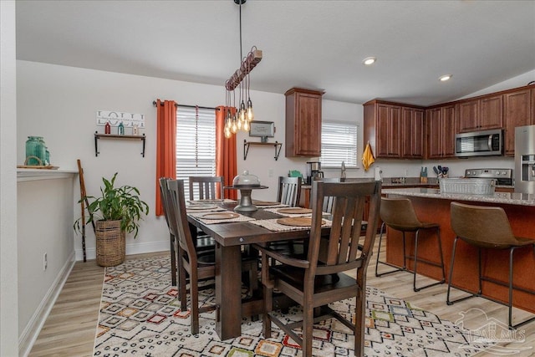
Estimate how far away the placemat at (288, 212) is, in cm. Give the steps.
Opposite edges: (264, 210), (311, 210)
Real size ~ 38.8 cm
Apparent size = 311 - 264 = 47 px
Focal length ~ 290 px
Depth = focal length * real size / apparent size = 290 * 38.8 / 47 = 239.4 cm
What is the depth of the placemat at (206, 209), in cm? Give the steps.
Opposite edges: (186, 209), (225, 209)
Real size ~ 37.4 cm
Apparent size = 225 - 186 = 39 px
Depth = focal length * real size / apparent size = 290 * 37.4 / 39 = 278.1 cm
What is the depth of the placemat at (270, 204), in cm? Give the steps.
Opposite edges: (252, 203), (289, 206)
Real size ~ 38.2 cm
Apparent size = sqrt((289 - 252)**2 + (206 - 203)**2) = 37 px
Depth = focal length * real size / apparent size = 290 * 38.2 / 37 = 299.4 cm
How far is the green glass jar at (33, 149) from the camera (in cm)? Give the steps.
Opposite edges: (35, 136), (35, 166)
Real size ~ 28.8 cm
Apparent size = 166 - 136 = 30 px
Depth = focal length * real size / apparent size = 290 * 28.8 / 30 = 278.4 cm
